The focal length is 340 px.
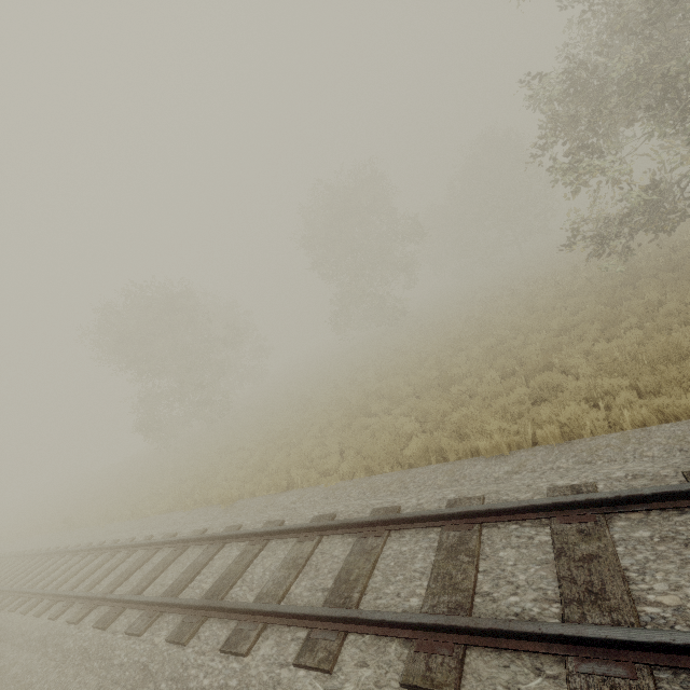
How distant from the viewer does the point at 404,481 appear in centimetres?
675

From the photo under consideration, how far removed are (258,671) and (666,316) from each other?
11.3 m

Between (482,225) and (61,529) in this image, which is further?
(482,225)

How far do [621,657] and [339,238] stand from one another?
100 ft

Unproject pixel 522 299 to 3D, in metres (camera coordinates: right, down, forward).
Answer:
(9.40, -2.43, 18.28)

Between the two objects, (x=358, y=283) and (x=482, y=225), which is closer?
(x=358, y=283)

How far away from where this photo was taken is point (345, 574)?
4.80m

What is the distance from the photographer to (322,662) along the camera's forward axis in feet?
12.2

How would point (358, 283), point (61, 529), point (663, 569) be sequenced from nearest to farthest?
point (663, 569) < point (61, 529) < point (358, 283)

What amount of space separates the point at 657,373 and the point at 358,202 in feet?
92.4

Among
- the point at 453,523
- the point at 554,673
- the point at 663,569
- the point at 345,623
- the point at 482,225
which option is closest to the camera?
the point at 554,673

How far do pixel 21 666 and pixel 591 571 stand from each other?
34.5 ft

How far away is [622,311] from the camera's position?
11.0 meters

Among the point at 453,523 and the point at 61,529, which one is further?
the point at 61,529

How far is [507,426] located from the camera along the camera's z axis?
689 cm

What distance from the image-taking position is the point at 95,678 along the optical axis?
5.54 metres

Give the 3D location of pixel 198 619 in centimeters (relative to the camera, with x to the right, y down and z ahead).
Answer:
(-227, 427, 536)

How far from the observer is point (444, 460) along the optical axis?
7820mm

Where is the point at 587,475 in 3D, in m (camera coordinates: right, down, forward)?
(3.18, 1.72, 4.53)

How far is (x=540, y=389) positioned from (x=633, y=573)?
5.98 m

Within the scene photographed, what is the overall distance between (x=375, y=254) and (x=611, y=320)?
22.4 m
